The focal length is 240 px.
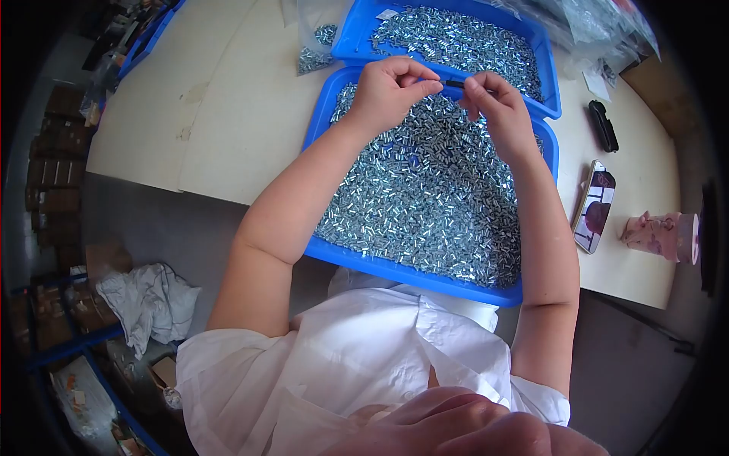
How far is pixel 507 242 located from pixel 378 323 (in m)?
0.22

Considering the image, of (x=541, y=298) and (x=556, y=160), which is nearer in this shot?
(x=541, y=298)

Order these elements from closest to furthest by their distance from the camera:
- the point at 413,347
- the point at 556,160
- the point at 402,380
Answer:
the point at 402,380, the point at 413,347, the point at 556,160

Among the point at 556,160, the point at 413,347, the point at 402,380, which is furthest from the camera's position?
the point at 556,160

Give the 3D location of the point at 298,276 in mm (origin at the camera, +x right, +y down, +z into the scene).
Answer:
(-297, 189, 1103)

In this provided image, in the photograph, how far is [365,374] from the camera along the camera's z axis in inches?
7.39

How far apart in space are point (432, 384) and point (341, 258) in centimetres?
21.5

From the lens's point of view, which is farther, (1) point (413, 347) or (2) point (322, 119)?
(2) point (322, 119)

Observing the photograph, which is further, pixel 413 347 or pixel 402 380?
pixel 413 347

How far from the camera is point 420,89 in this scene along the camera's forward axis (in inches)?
8.16

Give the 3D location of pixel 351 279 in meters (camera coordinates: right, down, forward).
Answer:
(-0.015, 0.083, 0.459)

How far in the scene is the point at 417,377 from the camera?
180 mm

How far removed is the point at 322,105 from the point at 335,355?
0.33m

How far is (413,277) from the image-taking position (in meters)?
0.32

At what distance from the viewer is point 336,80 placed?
30.3 cm

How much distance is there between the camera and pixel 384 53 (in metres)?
0.31

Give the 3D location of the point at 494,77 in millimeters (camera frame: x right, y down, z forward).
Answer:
(147, -176, 180)

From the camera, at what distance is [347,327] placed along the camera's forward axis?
8.15 inches

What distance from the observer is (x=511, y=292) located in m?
0.29

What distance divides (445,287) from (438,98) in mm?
276

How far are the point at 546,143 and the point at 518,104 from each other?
0.516ft

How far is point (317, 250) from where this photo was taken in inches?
13.72

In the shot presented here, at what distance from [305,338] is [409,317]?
0.13 m
